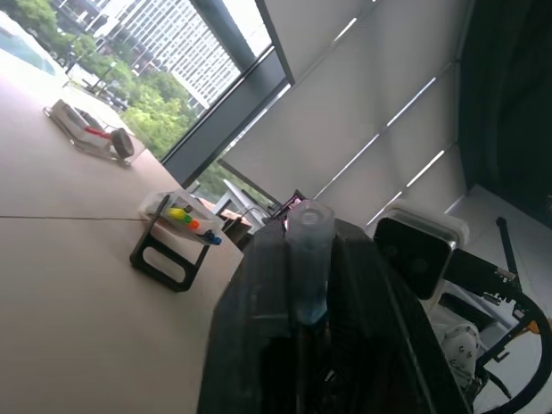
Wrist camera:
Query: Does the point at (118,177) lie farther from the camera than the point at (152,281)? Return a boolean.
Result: true
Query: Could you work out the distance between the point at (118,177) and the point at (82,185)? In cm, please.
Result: 11.2 centimeters
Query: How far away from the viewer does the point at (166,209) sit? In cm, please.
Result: 40.5 centimeters
